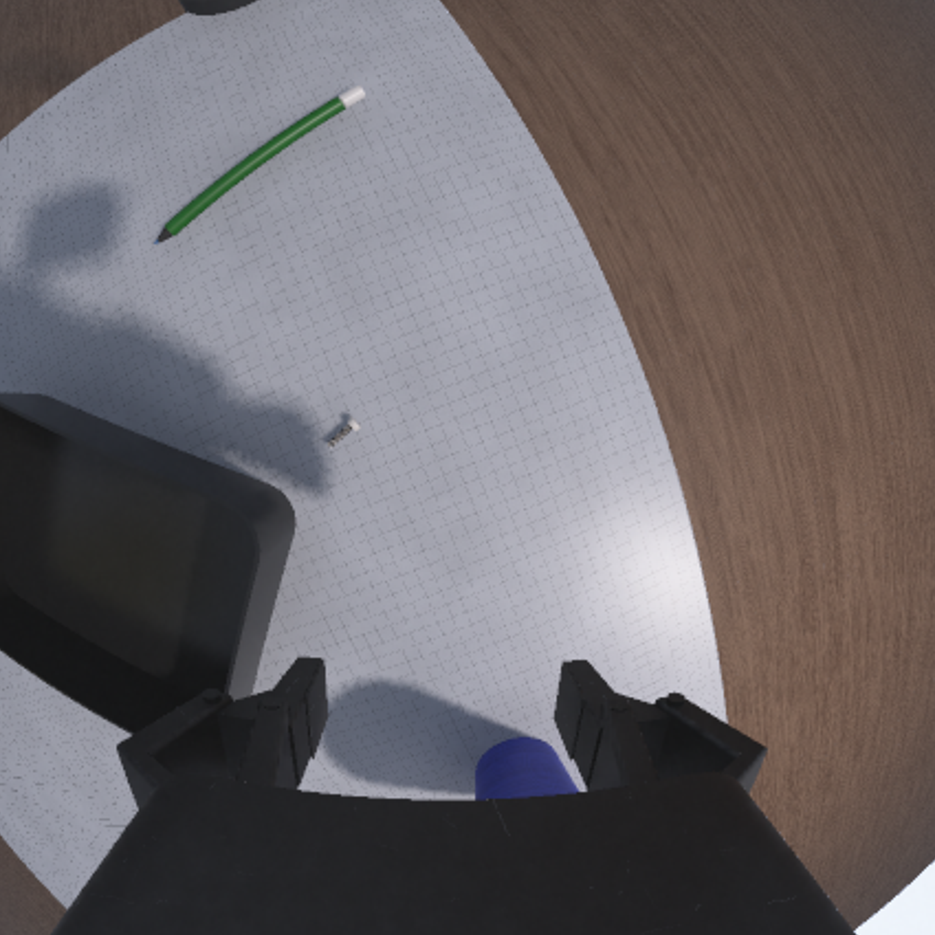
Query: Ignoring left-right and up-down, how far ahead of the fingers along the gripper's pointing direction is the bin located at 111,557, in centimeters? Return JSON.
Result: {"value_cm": 11.9}
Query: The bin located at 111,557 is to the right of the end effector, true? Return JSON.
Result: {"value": false}
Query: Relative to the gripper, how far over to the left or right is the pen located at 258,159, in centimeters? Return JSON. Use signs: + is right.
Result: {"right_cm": -9.9}
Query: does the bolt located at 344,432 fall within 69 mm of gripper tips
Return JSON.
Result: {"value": false}
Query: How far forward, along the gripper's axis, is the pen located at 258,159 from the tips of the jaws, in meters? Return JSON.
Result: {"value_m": 0.117}
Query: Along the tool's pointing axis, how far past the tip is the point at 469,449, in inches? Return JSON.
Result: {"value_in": 4.9}
